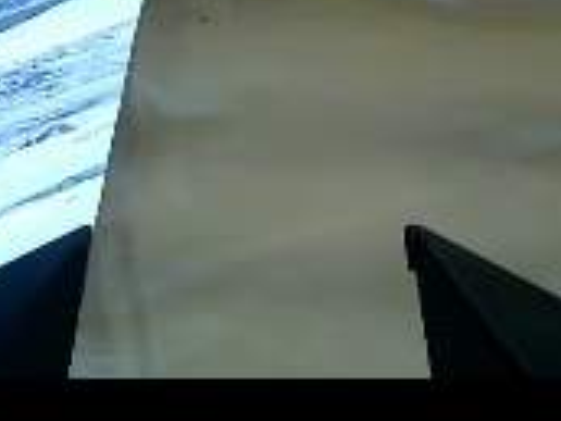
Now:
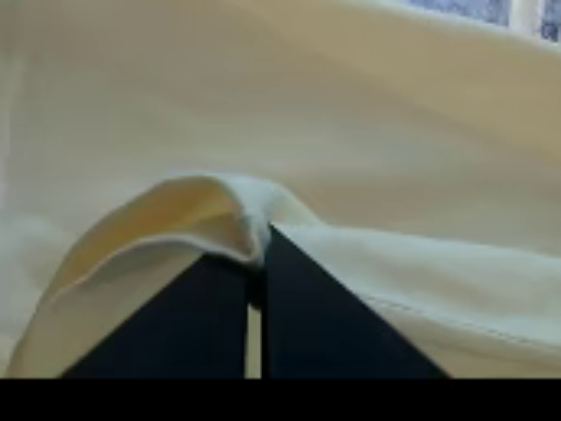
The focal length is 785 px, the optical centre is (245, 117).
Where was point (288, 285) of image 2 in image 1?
on the gripper
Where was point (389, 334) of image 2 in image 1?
on the gripper
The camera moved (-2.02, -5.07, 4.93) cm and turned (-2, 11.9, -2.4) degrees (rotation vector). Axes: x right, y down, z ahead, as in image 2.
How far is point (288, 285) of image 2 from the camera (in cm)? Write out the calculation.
Same point in image 1: it moves with the camera, so can't triangulate
Depth ≈ 12.6 cm
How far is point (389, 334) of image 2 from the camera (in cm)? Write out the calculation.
Same point in image 1: it moves with the camera, so can't triangulate
Depth ≈ 10.8 cm
